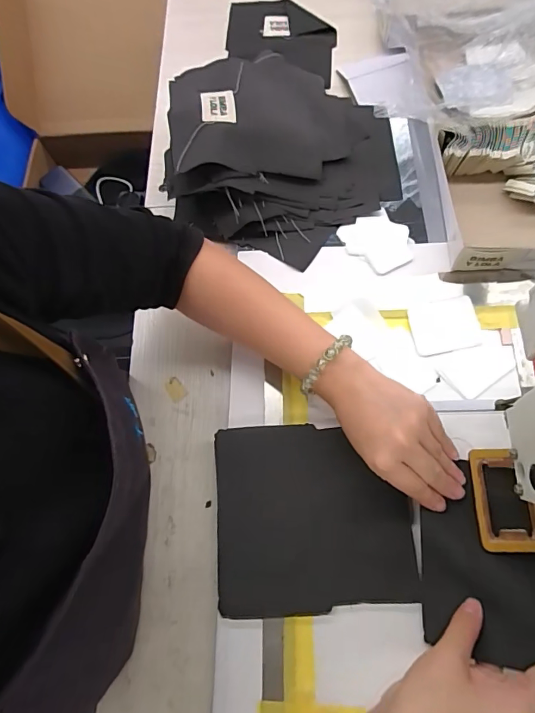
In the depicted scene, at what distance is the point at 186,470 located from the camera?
423 millimetres

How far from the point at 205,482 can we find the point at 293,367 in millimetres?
145

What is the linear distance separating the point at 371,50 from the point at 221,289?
446 millimetres

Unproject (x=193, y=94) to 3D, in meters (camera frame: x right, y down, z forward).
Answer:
(-0.080, -0.281, 0.461)

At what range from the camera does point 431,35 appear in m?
0.474

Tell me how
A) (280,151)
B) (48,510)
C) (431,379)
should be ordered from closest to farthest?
1. (48,510)
2. (431,379)
3. (280,151)

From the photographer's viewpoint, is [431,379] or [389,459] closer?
[389,459]

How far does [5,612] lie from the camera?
22.7cm

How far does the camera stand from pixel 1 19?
0.777m

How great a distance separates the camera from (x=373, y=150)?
0.492m

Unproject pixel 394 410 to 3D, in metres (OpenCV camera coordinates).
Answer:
(0.097, 0.041, 0.326)

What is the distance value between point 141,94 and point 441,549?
907 mm

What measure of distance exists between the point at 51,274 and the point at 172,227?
0.135 meters

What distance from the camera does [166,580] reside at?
1.297ft

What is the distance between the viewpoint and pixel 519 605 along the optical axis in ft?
1.056

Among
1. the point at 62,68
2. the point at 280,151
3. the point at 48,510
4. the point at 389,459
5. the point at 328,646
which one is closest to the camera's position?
the point at 48,510

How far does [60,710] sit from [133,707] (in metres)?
0.145

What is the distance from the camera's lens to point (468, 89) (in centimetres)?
50.9

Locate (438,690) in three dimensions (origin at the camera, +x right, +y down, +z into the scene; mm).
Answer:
(114, 223, 286)

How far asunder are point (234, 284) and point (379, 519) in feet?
0.778

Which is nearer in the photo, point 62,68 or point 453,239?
point 453,239

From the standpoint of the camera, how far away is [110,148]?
30.88 inches

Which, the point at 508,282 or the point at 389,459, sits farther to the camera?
the point at 508,282
